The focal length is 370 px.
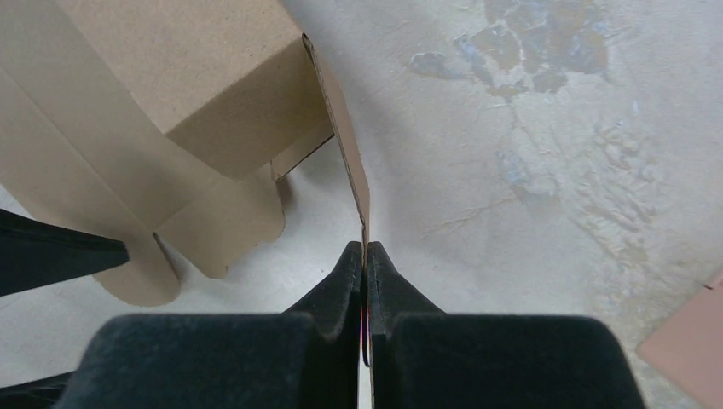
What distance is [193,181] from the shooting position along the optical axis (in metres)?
0.22

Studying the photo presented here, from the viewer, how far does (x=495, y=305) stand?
245 millimetres

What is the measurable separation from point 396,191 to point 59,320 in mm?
231

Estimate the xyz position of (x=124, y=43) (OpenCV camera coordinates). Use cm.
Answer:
(-7.3, -5.0, 10.9)

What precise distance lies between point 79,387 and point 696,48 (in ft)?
1.00

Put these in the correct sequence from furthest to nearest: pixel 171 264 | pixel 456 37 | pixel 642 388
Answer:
pixel 642 388 > pixel 171 264 > pixel 456 37

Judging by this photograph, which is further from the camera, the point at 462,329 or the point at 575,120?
the point at 575,120

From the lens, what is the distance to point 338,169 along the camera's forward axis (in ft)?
0.73

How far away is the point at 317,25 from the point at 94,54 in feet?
0.41

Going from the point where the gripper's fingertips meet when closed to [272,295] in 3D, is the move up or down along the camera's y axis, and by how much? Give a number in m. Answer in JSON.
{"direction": "down", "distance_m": 0.039}

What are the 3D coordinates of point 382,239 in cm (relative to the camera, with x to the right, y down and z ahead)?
(0.9, 1.8, 23.2)

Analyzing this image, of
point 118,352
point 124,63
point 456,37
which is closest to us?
point 118,352

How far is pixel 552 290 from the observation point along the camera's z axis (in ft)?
0.80

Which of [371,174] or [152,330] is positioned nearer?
[152,330]

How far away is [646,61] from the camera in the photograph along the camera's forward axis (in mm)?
215

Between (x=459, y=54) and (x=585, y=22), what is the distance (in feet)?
0.24

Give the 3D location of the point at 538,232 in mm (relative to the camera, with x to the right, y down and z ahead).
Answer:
(108, 14, 235)

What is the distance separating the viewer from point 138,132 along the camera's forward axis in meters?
0.21

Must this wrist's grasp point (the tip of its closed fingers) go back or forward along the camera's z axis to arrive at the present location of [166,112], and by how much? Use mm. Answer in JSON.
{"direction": "back", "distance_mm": 42}

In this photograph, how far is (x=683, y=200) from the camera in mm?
234

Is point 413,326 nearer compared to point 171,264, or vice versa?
point 413,326

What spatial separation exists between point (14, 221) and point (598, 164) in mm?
296

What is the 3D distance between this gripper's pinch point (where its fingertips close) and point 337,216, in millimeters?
80

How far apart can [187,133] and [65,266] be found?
0.370 feet

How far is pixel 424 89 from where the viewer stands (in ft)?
0.70

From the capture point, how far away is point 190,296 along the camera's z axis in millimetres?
235

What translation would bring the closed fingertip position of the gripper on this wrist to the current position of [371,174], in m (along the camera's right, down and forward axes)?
(0.003, -0.037, 0.073)
